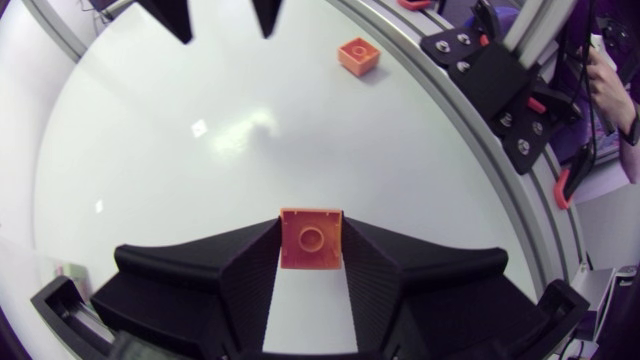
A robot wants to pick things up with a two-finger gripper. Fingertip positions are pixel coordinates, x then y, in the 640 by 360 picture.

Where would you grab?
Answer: [[335, 46], [387, 78]]

